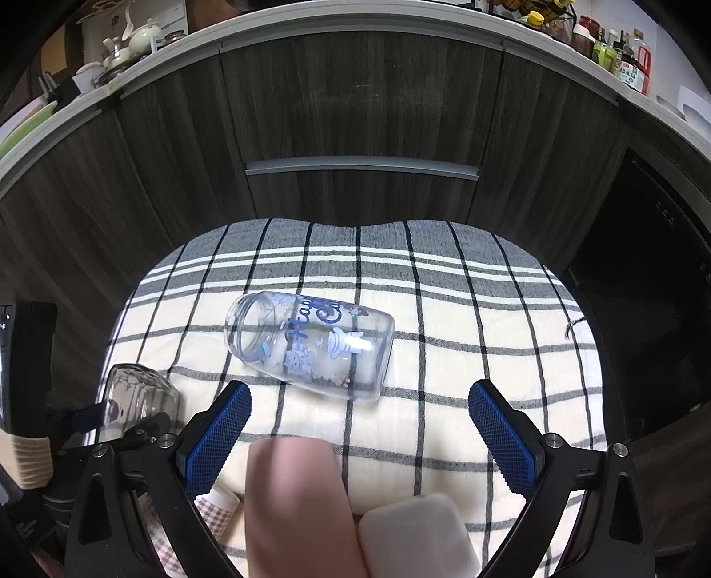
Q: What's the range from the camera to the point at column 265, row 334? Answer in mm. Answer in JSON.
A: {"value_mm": 178}
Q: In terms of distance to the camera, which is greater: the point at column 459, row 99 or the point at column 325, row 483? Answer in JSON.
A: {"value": "point at column 459, row 99"}
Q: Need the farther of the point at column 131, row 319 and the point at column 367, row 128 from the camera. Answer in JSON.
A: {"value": "point at column 367, row 128"}
